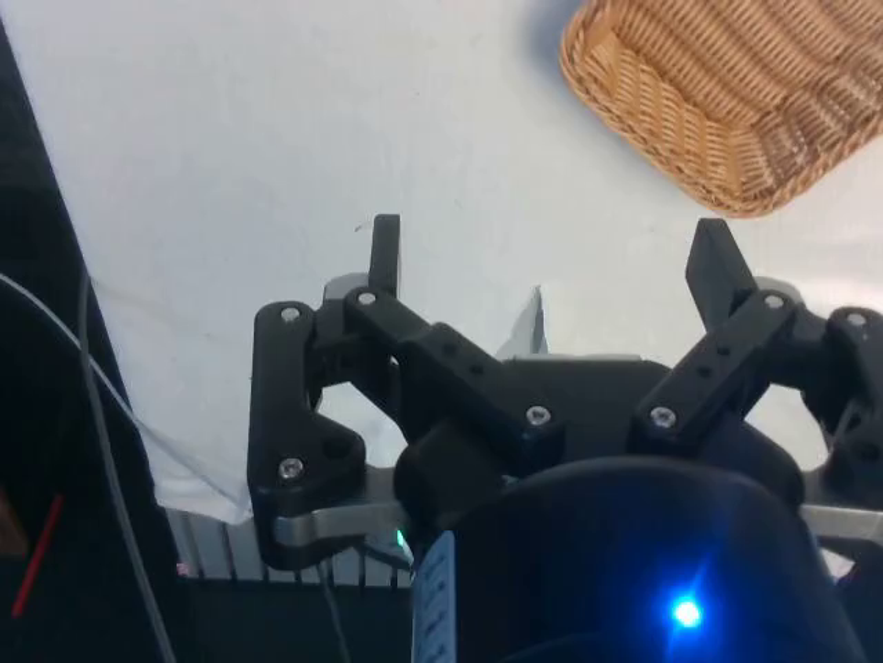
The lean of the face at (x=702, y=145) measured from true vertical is 22 deg.
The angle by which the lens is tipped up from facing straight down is 45 deg.
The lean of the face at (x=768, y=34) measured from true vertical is 86 deg.
